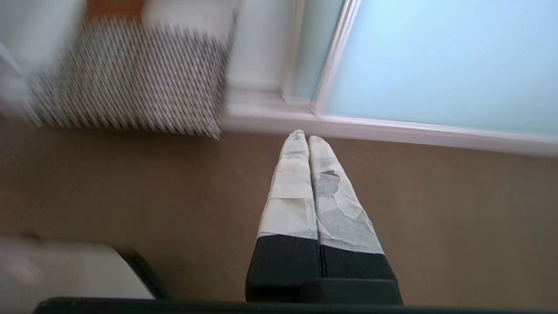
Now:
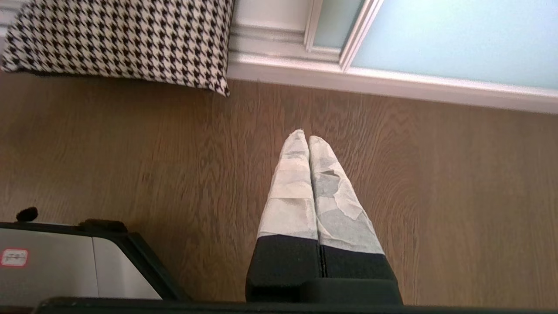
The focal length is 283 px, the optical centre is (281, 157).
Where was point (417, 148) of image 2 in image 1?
[385, 182]
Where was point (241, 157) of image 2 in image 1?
[231, 195]
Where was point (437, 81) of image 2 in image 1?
[393, 125]
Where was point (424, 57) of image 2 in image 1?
[379, 105]
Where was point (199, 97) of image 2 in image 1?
[194, 143]
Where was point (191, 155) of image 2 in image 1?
[186, 195]
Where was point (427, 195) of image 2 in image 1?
[398, 223]
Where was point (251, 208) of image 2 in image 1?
[241, 241]
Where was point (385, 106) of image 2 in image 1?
[354, 147]
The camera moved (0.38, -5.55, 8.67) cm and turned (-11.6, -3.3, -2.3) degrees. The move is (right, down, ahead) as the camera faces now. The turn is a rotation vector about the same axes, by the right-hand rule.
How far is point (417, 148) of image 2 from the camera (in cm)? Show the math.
In image 1: (385, 182)
Lens distortion: small
With the camera's turn undone = (385, 182) rotated by (11.6, 3.3, 2.3) degrees = (404, 129)
Shift in y = 129 - 148 = -19 px
Pixels from centre = 129 - 157 = -28 px
Depth = (focal length · move down - pixels from centre · move ahead) / shift = (283 · (-5.55) - (-28) · 8.67) / (-19) = (-1570.65 - (-242.76)) / (-19) = -1327.89 / (-19) = 69.9 cm
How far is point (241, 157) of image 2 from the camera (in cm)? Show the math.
In image 1: (231, 195)
Lens distortion: small
With the camera's turn undone = (231, 195) rotated by (11.6, 3.3, 2.3) degrees = (248, 136)
Shift in y = 136 - 157 = -21 px
Pixels from centre = 136 - 157 = -21 px
Depth = (focal length · move down - pixels from centre · move ahead) / shift = (283 · (-5.55) - (-21) · 8.67) / (-21) = (-1570.65 - (-182.07)) / (-21) = -1388.58 / (-21) = 66.1 cm
